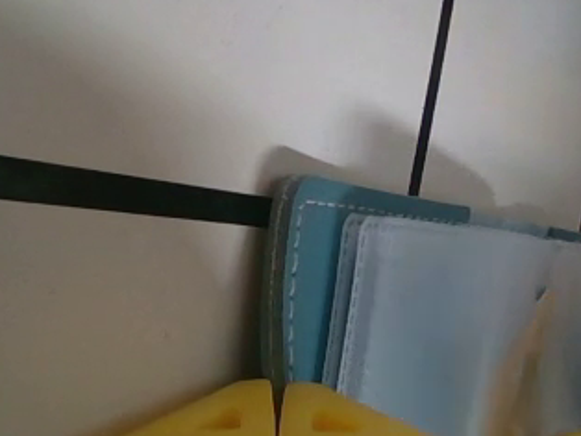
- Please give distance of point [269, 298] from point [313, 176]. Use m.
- 0.017 m
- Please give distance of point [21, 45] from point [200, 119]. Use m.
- 0.024 m
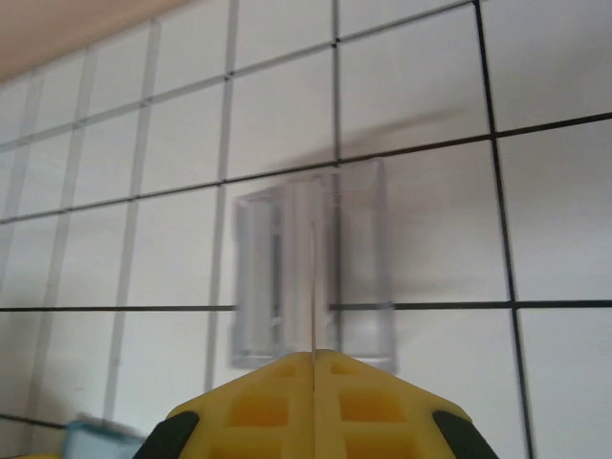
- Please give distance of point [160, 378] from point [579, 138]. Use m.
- 0.322 m
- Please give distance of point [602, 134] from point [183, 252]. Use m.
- 0.290 m
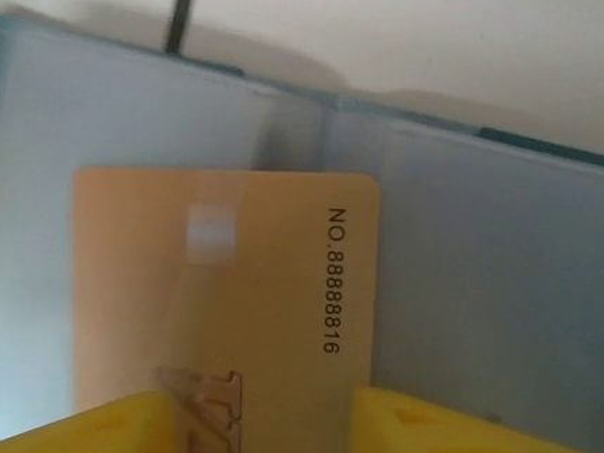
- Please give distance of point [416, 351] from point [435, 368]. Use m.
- 0.004 m
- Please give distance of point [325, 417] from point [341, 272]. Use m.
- 0.025 m
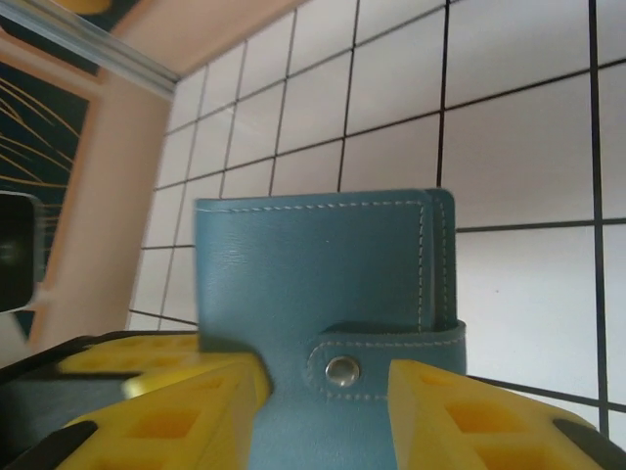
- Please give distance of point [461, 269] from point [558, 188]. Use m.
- 0.079 m
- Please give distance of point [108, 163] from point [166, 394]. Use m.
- 0.684 m
